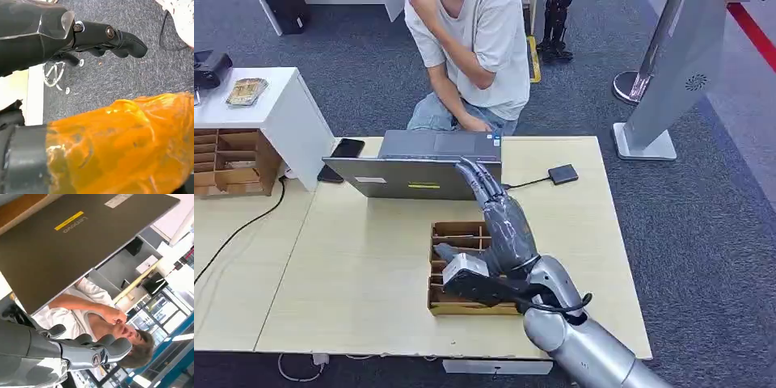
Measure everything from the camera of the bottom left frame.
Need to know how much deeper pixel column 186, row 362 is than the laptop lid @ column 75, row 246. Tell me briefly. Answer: 357.1 cm.
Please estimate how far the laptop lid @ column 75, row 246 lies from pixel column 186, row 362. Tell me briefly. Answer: About 439.7 cm apart.
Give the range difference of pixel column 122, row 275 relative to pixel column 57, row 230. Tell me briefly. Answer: About 259.6 cm.
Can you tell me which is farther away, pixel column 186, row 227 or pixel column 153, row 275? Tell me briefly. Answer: My answer is pixel column 153, row 275.
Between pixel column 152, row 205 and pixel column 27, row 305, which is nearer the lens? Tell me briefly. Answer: Pixel column 27, row 305 is the nearer one.
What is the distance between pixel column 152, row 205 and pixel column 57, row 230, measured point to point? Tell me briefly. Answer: Best guess: 19.7 cm.
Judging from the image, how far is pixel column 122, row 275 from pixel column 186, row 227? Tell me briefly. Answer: Roughly 238.5 cm.
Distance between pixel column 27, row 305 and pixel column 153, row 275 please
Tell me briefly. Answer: ~314.5 cm
